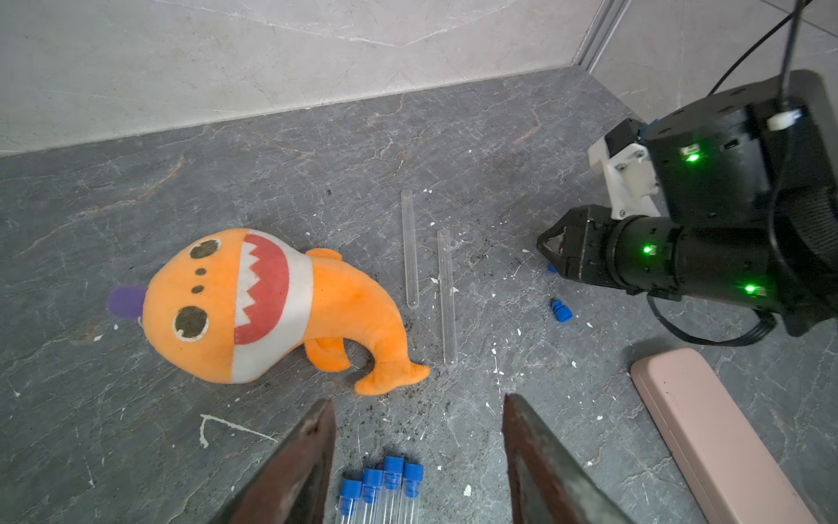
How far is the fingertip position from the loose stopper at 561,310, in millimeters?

approximately 278 millimeters

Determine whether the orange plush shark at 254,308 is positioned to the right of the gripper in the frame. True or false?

false

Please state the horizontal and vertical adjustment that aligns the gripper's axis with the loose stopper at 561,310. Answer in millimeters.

right 158 millimeters and down 114 millimeters

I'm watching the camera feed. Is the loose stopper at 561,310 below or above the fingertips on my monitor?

above

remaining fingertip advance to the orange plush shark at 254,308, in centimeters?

approximately 11.6 centimeters

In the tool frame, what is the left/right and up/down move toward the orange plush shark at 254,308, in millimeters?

left 123 millimeters and down 48 millimeters

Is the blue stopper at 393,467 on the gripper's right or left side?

left

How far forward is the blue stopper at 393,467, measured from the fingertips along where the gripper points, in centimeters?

approximately 7.5 centimeters

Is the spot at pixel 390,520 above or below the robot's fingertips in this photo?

below

